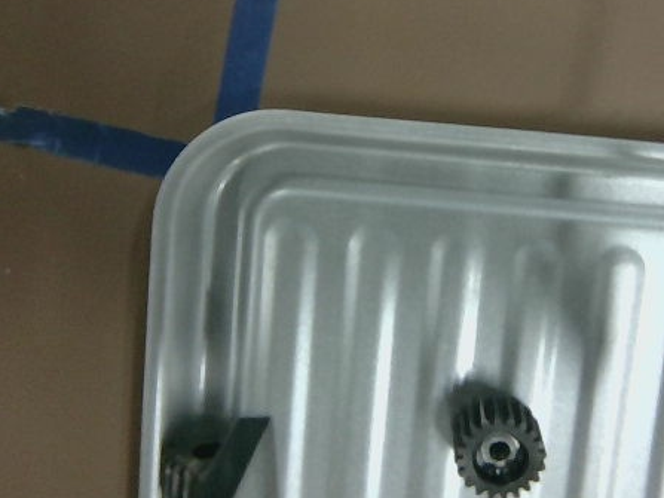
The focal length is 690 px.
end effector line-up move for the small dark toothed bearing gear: 0.004 m right / 0.005 m down
